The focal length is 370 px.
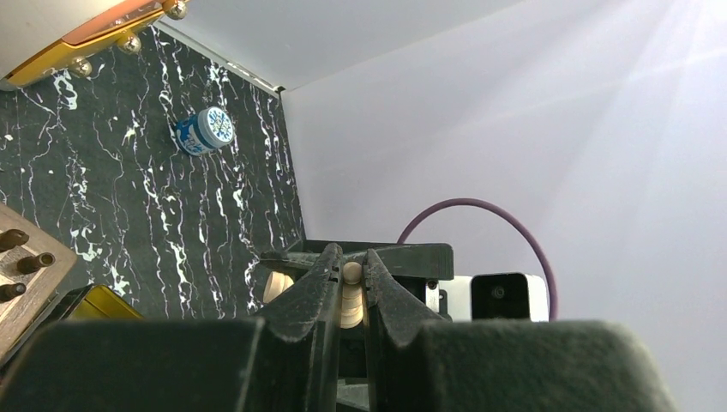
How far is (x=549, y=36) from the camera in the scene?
0.759m

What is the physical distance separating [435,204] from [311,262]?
0.700 metres

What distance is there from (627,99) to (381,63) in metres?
0.526

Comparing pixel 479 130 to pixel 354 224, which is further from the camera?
pixel 354 224

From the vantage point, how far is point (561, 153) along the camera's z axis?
73.7 centimetres

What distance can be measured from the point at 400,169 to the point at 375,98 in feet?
0.634

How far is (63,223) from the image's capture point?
0.418m

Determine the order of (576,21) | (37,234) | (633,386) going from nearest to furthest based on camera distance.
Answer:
(633,386), (37,234), (576,21)

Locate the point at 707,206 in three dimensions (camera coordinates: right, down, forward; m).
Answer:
(0.605, -0.005, 0.632)

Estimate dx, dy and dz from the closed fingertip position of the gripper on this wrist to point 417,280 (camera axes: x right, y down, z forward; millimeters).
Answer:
(40, 26, 82)

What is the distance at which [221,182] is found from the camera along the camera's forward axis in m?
0.684

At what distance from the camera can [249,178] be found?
76.6 centimetres

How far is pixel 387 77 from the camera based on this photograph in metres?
0.913

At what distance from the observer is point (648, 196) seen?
2.193 ft

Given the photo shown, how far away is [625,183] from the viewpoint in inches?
27.00

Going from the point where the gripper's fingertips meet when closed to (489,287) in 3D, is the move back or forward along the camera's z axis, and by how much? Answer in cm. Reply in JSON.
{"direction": "forward", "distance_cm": 9.5}

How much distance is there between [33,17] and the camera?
276 mm

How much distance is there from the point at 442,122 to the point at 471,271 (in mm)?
341

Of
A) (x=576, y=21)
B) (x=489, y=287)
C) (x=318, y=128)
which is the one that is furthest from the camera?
(x=318, y=128)

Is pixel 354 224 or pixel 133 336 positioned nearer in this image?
pixel 133 336

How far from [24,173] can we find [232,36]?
478 millimetres

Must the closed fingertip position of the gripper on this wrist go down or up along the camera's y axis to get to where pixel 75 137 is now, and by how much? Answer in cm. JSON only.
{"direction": "up", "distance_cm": 10.7}

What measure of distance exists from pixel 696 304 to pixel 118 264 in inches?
36.05

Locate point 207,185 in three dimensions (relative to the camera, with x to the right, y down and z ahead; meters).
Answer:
(-0.261, -0.042, 0.649)

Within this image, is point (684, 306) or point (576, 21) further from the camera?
point (576, 21)

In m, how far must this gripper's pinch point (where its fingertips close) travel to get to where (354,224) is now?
0.762

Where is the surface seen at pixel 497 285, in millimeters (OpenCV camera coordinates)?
(92, 49, 242)
